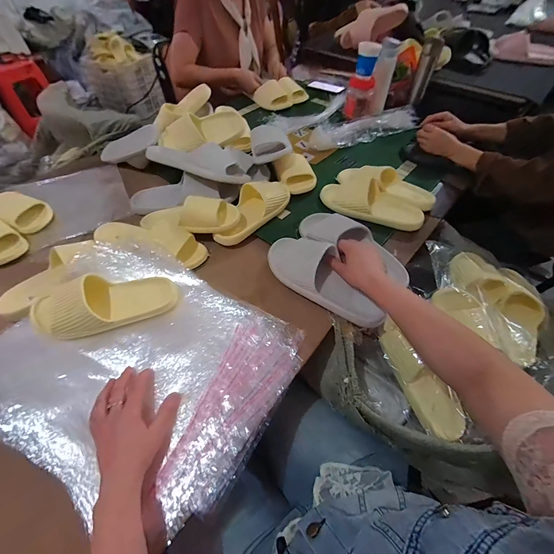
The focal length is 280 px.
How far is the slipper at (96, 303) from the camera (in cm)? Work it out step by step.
Edges: (33, 324), (173, 282)
Actual size across the view ≈ 26.4 cm
Size in the image = √((173 - 33)² + (324 - 282)²) = 146 px
Distance from the camera = focal length × actual size / size in the image = 280 × 26.4 / 146 = 50.6 cm
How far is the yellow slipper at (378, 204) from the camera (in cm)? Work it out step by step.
Edges: (320, 191), (424, 218)
Actual size across the view ≈ 27.6 cm
Size in the image = √((424 - 320)² + (218 - 191)²) = 107 px
Distance from the camera = focal length × actual size / size in the image = 280 × 27.6 / 107 = 72.2 cm
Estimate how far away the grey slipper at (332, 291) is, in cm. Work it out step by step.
Edges: (269, 249), (384, 315)
Actual size across the view ≈ 26.5 cm
Size in the image = √((384 - 269)² + (315 - 249)²) = 133 px
Distance from the camera = focal length × actual size / size in the image = 280 × 26.5 / 133 = 55.8 cm
